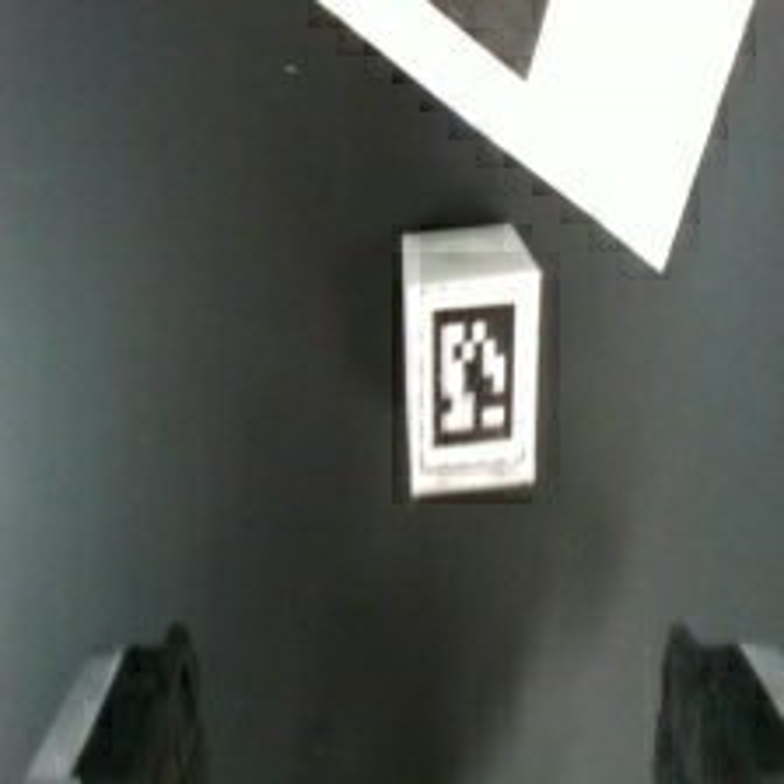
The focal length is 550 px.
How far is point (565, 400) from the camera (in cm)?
16.7
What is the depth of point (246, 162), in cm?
15.0
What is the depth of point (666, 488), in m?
0.175
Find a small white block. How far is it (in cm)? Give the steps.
Pixel: (470, 295)
Opposite edges: (406, 361), (535, 358)
Apparent size = sqrt((535 - 406)**2 + (361 - 358)**2) = 129 px
Real size ~ 3.1 cm
Depth = focal length * real size / apparent size = 550 * 3.1 / 129 = 13.2 cm
